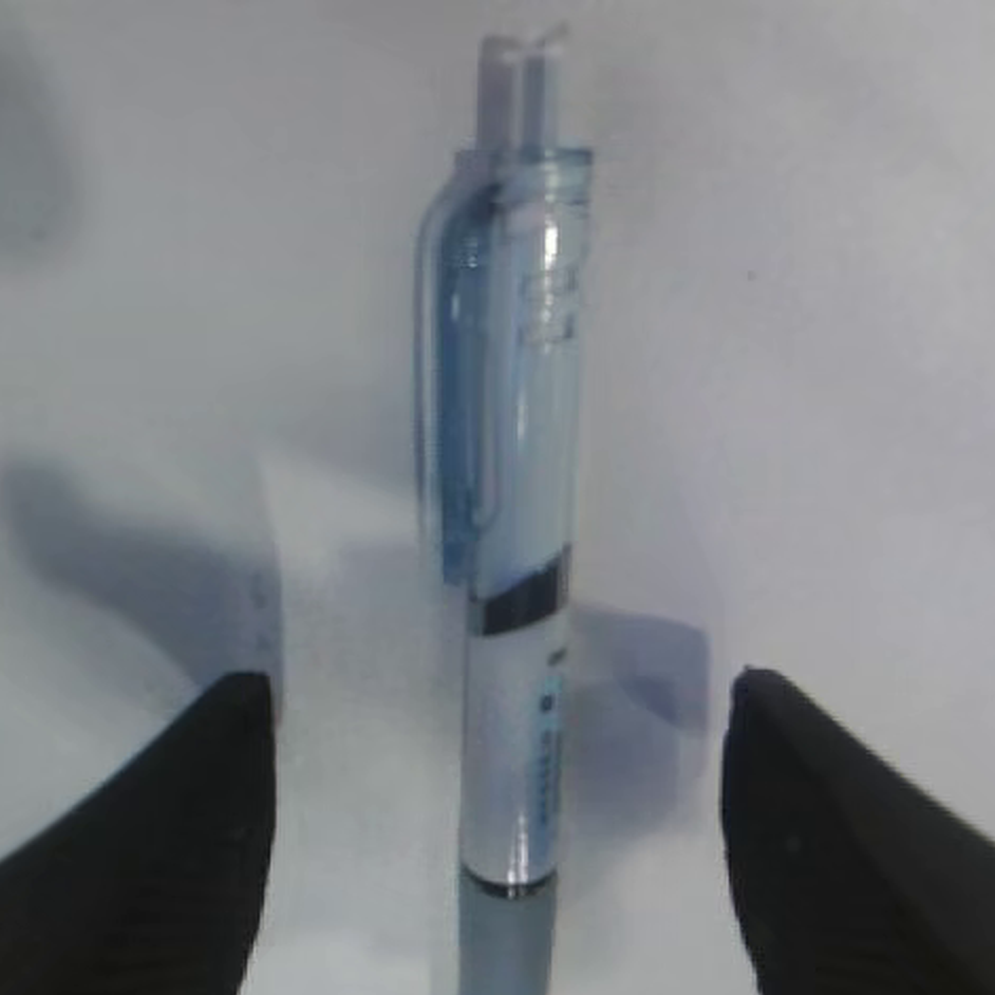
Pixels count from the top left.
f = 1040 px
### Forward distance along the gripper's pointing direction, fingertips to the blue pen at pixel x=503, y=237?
6 mm

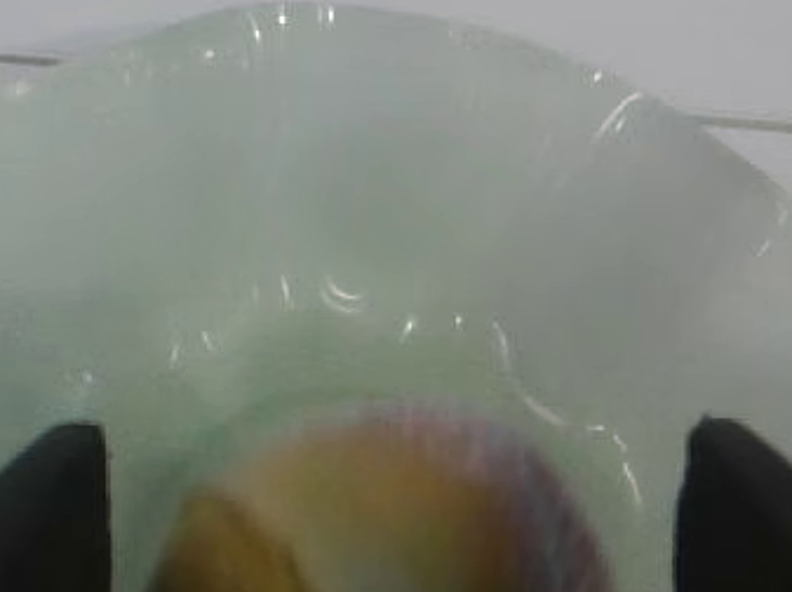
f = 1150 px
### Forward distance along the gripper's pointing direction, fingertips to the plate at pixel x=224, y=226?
122 mm

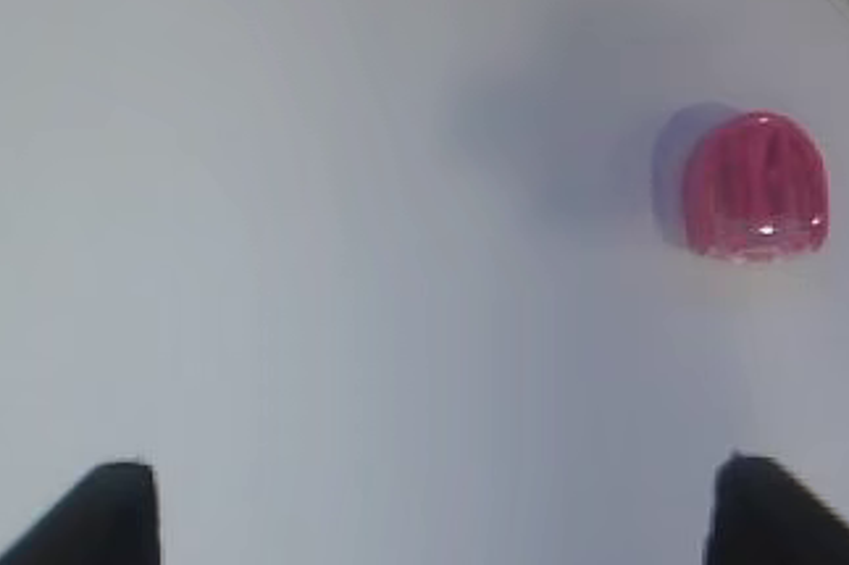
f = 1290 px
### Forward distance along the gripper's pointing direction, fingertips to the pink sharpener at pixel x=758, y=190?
231 mm

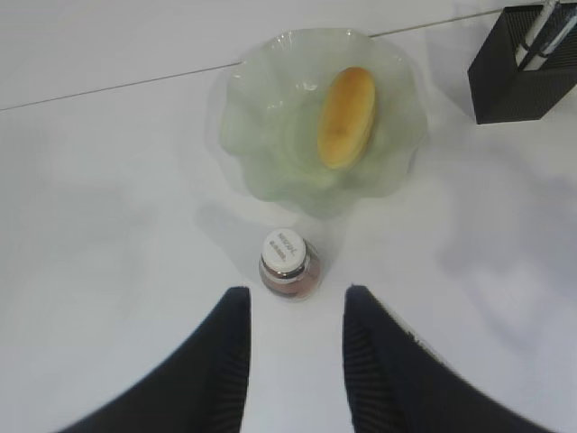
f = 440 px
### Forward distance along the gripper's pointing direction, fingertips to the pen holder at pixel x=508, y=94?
358 mm

